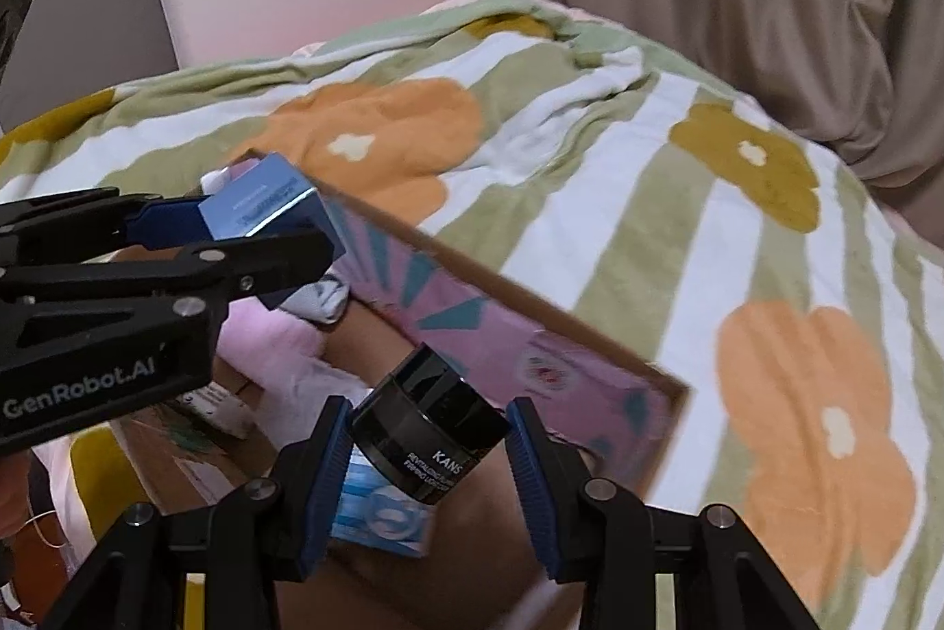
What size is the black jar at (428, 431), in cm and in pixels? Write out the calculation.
Real size ≈ 3.3 cm
Edge pixels: (379, 384), (469, 472)
Size in pixels = sqrt((469 - 379)^2 + (472 - 384)^2) = 126 px
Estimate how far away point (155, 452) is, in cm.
15.2
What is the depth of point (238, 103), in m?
0.40
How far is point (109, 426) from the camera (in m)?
0.24
